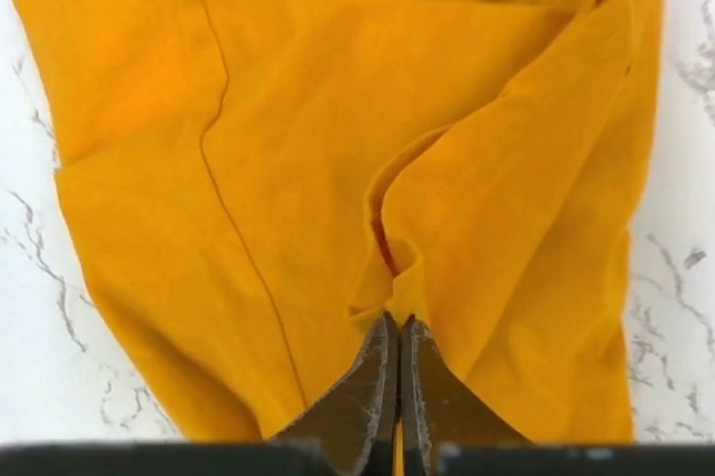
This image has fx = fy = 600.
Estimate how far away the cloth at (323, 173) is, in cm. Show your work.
True size ≈ 21.4 cm
Endpoints: (58, 173), (646, 175)
Size in pixels = √((646 − 58)² + (175 − 173)²) = 588 px
Distance = focal length × true size ÷ size in pixels = 600 × 21.4 ÷ 588 = 21.8 cm
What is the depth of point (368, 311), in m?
0.201
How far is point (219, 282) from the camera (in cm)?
21.0
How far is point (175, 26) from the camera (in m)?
0.218
